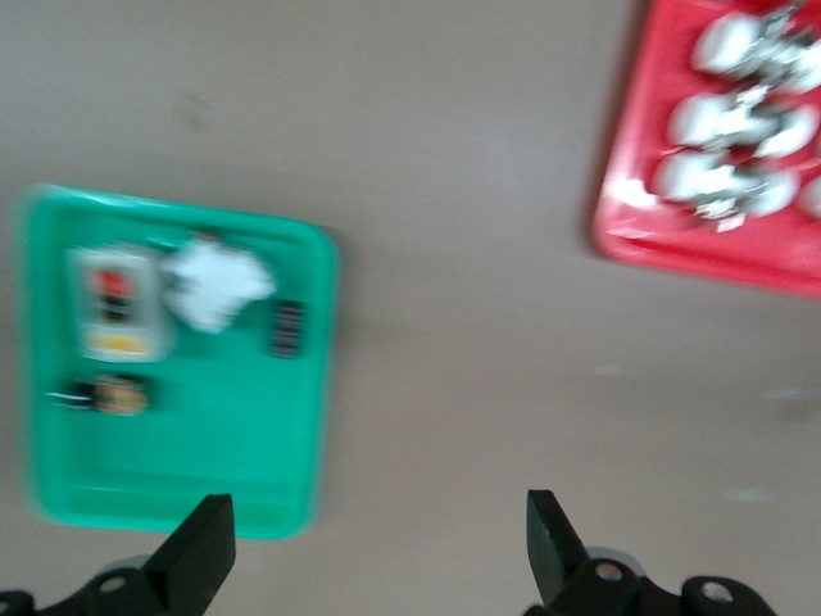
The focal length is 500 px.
The green tray at pixel (232, 422) is roughly 28.0 cm across.
The camera sees the plain red tray at pixel (774, 250) at a depth of 49.6 cm.
The vector from the plain red tray at pixel (774, 250) to the green tray at pixel (232, 422) has a length of 57.9 cm.
